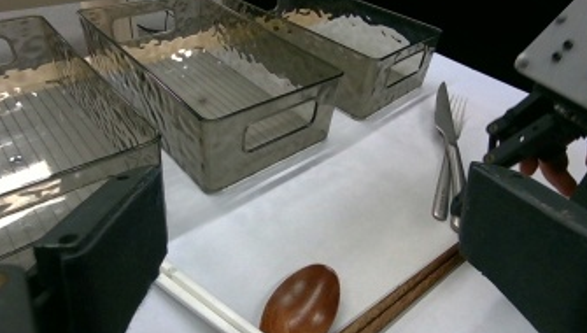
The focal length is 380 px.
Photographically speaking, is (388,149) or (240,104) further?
(240,104)

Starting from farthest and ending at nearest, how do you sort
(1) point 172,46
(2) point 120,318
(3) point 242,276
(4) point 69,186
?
(1) point 172,46 > (3) point 242,276 > (4) point 69,186 > (2) point 120,318

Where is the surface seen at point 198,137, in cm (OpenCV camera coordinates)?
(-7.1, -2.2, 28.3)

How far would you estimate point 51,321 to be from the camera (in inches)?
2.27

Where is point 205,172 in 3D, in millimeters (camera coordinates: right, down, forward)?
(-70, 5, 303)

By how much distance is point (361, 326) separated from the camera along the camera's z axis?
0.248 metres

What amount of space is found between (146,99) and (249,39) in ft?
0.519

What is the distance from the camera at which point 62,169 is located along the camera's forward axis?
31.8 centimetres

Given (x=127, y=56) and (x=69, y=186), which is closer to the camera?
(x=69, y=186)

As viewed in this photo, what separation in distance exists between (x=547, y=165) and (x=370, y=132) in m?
0.182

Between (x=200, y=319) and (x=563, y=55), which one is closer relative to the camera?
(x=563, y=55)

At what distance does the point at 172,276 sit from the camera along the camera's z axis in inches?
9.96

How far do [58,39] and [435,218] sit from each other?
391mm

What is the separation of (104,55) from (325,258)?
1.002ft

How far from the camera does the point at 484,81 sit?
557mm

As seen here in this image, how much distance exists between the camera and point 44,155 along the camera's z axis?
328mm

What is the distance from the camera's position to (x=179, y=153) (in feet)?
1.073

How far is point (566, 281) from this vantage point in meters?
0.072

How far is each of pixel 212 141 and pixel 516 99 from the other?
445 mm

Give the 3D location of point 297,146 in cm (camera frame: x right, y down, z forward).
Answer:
(0.3, -2.0, 36.6)

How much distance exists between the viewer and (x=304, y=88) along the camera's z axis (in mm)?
321

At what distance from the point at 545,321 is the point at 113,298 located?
83mm

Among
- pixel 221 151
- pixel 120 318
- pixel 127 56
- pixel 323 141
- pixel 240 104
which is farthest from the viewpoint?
pixel 240 104
